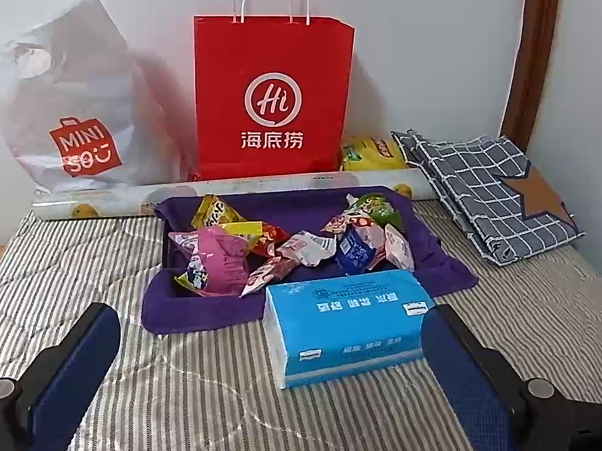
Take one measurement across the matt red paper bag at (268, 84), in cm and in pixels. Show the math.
Actual span ≈ 22.6 cm
Endpoints: (196, 87), (348, 82)
Apparent span = √((348 − 196)² + (87 − 82)²) = 152 px
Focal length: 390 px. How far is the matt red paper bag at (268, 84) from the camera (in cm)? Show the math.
Distance = focal length × actual span ÷ apparent span = 390 × 22.6 ÷ 152 = 58.0 cm
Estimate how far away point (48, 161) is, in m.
0.509
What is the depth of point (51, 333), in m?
0.347
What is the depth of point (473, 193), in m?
0.579
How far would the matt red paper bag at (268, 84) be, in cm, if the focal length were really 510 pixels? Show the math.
Distance = focal length × actual span ÷ apparent span = 510 × 22.6 ÷ 152 = 75.8 cm
